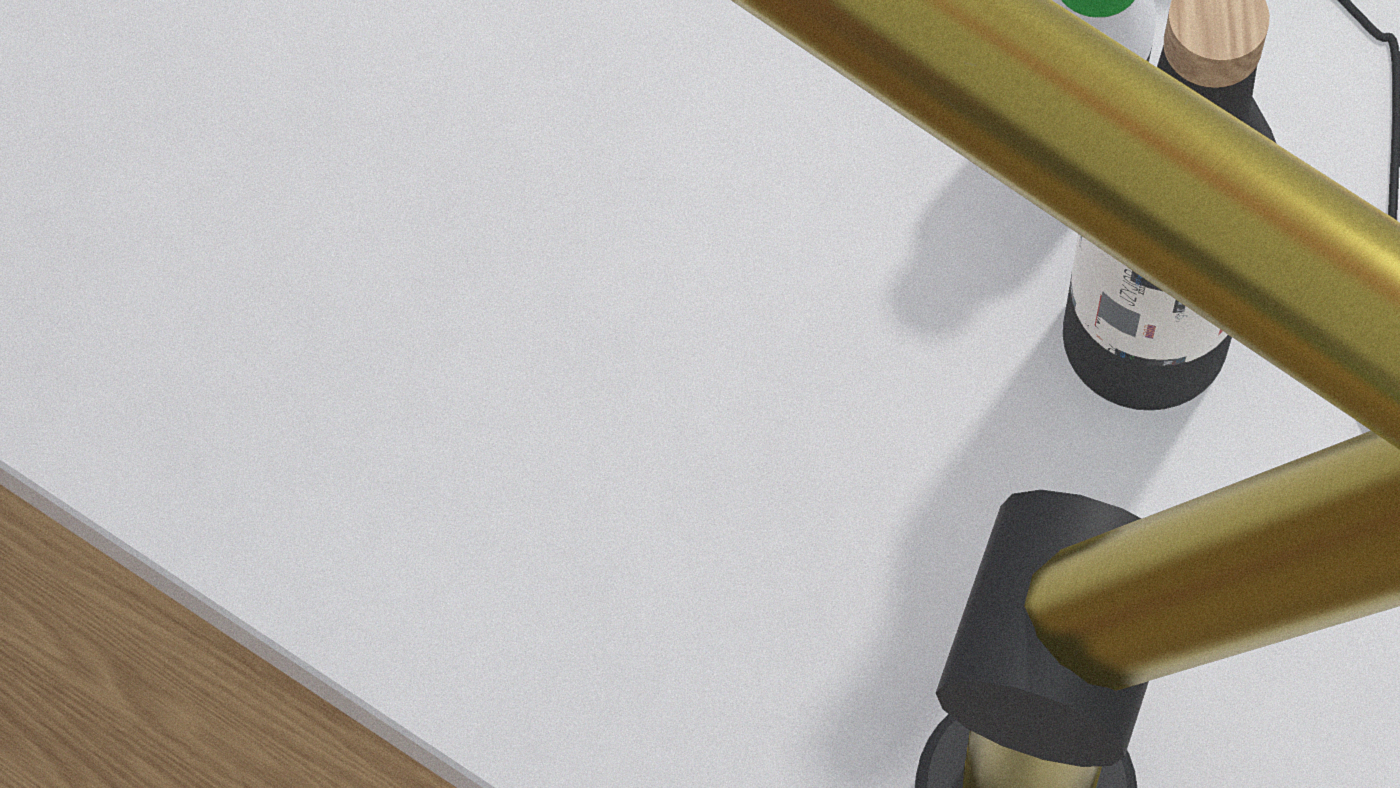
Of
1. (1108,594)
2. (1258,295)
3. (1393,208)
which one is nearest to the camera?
(1258,295)

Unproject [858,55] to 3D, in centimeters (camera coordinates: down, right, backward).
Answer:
(-8.3, 3.9, -83.0)

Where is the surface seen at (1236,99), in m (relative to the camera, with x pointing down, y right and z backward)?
(-0.090, 0.164, -1.036)

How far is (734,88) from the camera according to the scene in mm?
1270

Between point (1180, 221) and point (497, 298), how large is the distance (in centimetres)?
48.9

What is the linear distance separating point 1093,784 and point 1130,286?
0.17 metres

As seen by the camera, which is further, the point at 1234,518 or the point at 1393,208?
the point at 1393,208

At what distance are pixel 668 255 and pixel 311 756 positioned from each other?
91.5 cm

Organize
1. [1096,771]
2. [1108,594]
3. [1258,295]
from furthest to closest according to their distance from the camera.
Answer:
[1096,771]
[1108,594]
[1258,295]

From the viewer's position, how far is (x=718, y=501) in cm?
120.5

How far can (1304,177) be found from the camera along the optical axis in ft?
2.58

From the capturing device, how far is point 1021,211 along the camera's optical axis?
4.090 ft

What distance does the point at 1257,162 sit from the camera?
2.579 feet

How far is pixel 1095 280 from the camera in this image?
3.761 feet

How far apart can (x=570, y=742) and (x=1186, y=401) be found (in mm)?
252

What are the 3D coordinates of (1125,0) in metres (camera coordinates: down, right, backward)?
(-0.133, 0.144, -1.147)

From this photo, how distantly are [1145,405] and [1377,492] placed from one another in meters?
0.41

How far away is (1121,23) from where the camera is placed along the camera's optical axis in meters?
1.16

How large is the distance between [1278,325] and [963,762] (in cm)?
38.0

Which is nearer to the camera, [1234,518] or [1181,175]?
[1181,175]

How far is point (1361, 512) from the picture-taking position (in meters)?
0.80

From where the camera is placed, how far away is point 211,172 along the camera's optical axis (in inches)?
49.67
